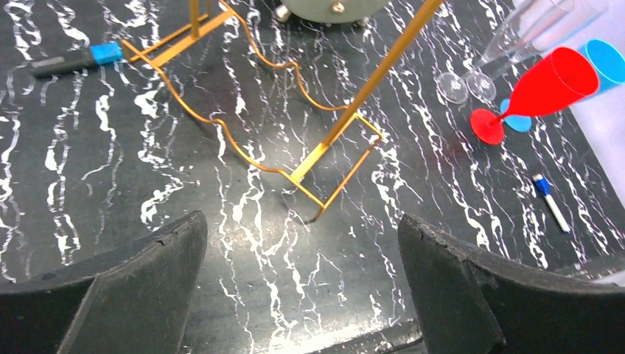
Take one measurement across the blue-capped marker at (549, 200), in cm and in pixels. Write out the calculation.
Physical size ~ 11.1 cm
Edges: (537, 175), (565, 232)
Size in pixels = sqrt((565 - 537)**2 + (232 - 175)**2) = 64 px
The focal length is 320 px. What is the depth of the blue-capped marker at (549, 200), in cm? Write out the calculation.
Depth = focal length * physical size / size in pixels = 320 * 11.1 / 64 = 55.5 cm
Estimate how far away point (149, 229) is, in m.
0.38
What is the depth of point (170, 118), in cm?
43.1
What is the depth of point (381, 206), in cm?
47.6
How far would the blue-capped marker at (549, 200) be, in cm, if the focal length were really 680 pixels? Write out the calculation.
Depth = focal length * physical size / size in pixels = 680 * 11.1 / 64 = 117.9 cm
